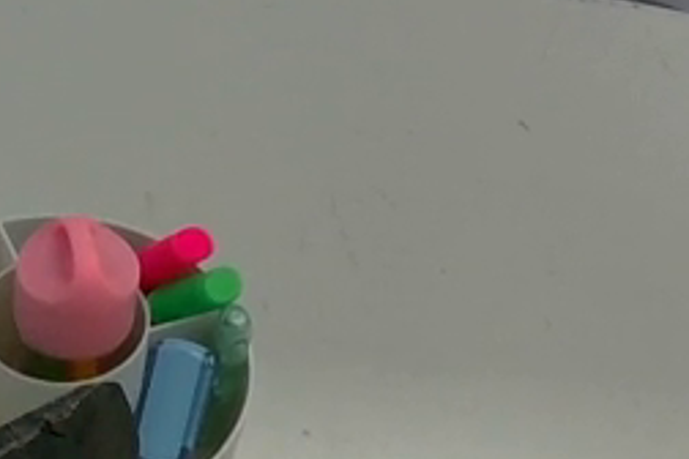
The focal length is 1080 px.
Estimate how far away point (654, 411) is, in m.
0.621
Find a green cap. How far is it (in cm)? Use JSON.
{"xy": [211, 290], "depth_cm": 43.7}
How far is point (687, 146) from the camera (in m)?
0.801
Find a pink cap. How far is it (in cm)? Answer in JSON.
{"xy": [77, 280], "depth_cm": 36.8}
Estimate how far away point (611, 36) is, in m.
0.866
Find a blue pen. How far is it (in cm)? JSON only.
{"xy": [181, 367], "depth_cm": 42.8}
